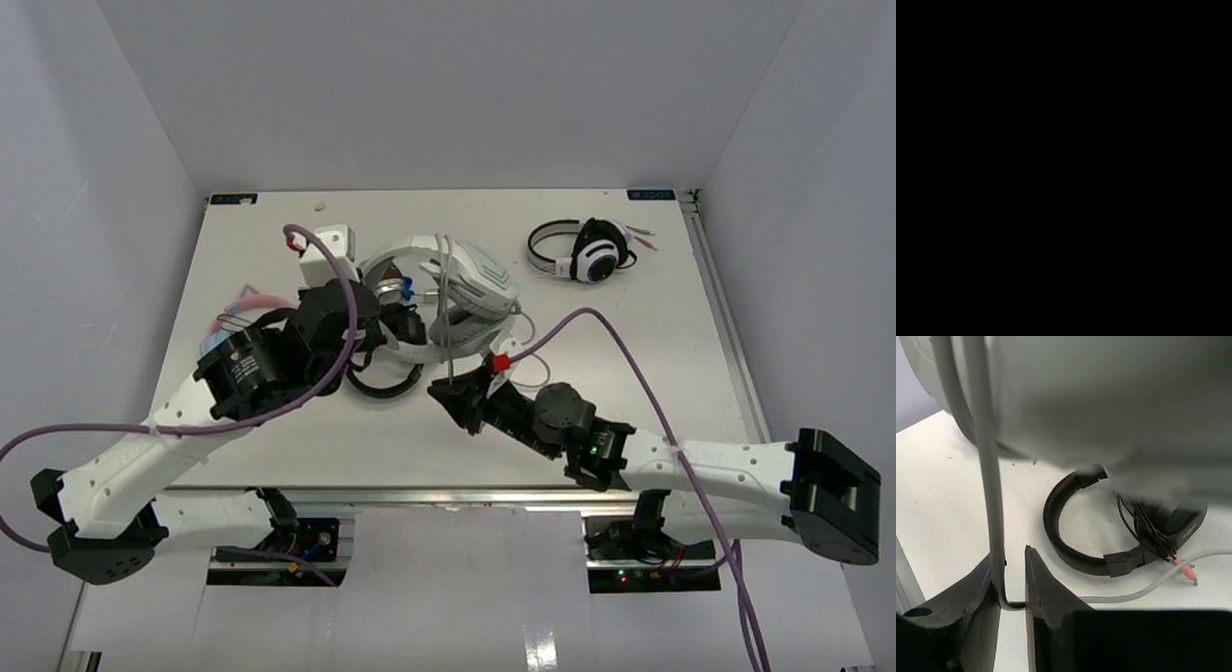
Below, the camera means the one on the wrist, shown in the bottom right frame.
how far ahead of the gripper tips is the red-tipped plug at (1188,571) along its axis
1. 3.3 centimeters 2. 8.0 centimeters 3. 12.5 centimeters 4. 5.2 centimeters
2

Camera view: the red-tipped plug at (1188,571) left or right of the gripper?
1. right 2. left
1

